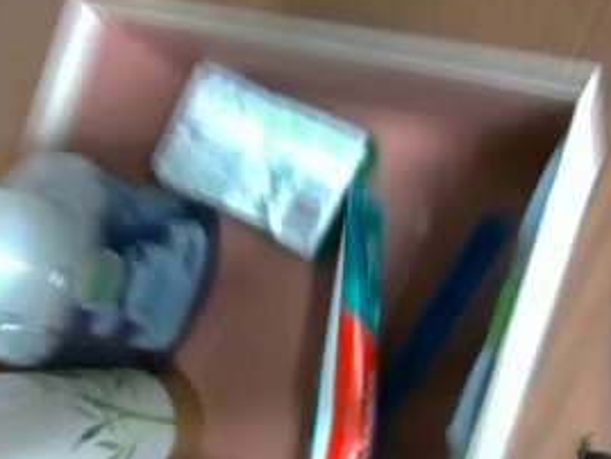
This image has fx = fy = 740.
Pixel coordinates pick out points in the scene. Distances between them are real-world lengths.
the spot at <98, 435> to the spot at <98, 444> dist - 3 millimetres
the spot at <35, 391> camera distance - 247 millimetres
the spot at <348, 248> depth (from camera) - 289 millimetres
